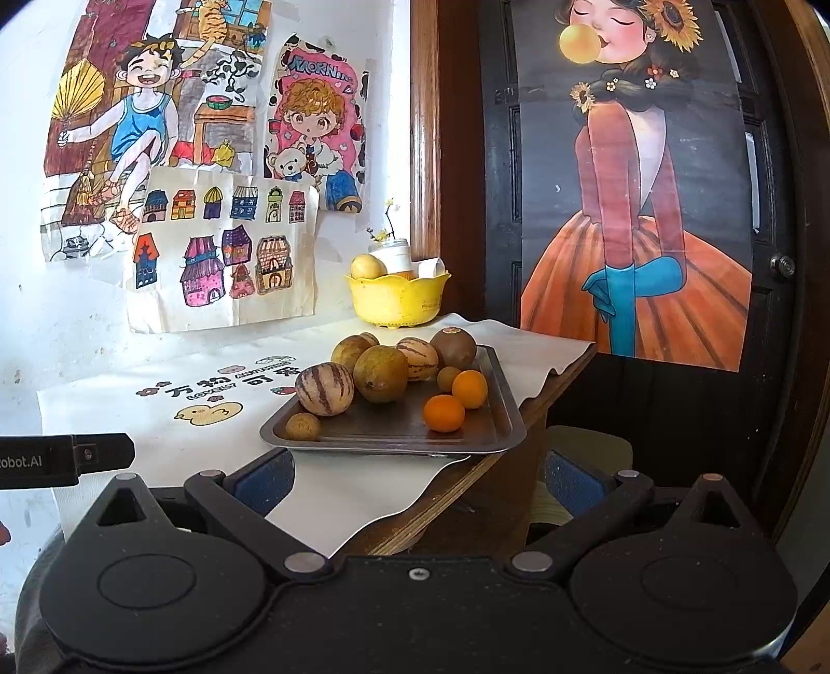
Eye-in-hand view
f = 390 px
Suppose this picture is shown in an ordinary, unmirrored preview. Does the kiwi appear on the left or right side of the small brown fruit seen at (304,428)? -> right
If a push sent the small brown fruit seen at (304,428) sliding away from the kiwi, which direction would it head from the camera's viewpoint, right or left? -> left
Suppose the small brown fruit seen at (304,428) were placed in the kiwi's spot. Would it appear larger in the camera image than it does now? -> no
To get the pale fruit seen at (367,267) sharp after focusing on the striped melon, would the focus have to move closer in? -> no
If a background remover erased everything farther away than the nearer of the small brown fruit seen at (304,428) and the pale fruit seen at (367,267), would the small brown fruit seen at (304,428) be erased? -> no
